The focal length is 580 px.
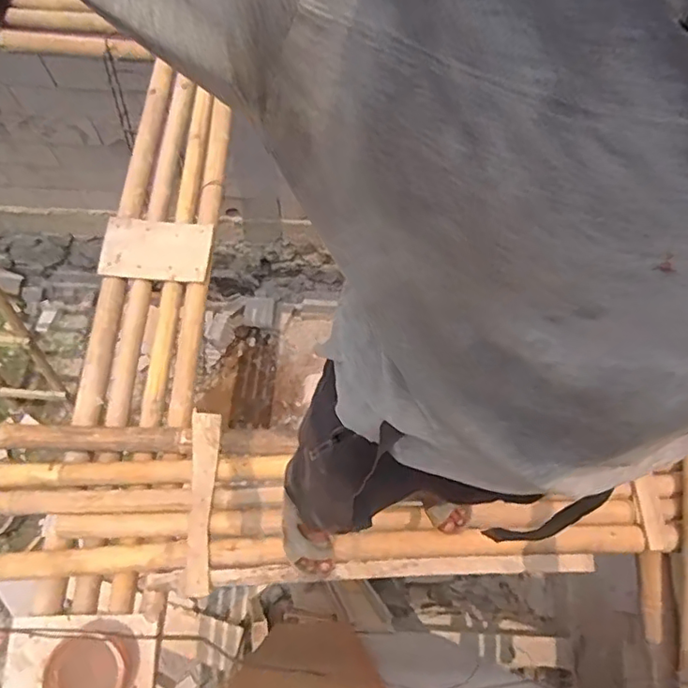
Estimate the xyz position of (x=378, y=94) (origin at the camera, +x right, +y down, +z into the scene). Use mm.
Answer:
(12, -89, 207)

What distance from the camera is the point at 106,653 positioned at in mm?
1204

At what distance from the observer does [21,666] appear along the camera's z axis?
3.983 ft

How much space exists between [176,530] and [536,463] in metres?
1.107

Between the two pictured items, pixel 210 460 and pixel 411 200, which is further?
pixel 210 460

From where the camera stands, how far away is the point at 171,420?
1443 millimetres

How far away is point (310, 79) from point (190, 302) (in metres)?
1.408

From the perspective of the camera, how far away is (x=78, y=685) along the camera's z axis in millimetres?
1156

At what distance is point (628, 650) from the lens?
7.142 ft

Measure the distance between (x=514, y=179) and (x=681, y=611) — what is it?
140.7 centimetres

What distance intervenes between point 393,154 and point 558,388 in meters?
0.171

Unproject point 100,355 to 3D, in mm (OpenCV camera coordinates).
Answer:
(-638, 31, 1524)

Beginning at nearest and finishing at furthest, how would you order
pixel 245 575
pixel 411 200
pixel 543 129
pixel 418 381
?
pixel 543 129 → pixel 411 200 → pixel 418 381 → pixel 245 575

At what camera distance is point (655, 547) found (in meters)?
1.316

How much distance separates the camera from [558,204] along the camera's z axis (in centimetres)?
20.3

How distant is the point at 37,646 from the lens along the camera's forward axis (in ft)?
4.012

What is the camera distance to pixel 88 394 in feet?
4.860

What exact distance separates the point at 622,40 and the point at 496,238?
8.1 centimetres

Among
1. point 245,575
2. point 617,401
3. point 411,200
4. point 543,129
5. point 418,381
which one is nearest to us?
point 543,129

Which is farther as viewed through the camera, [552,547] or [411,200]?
[552,547]

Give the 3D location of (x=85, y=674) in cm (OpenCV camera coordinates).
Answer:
(-52.2, 66.8, 117.4)

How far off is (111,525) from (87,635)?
0.732 ft

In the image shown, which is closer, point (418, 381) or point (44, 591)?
point (418, 381)
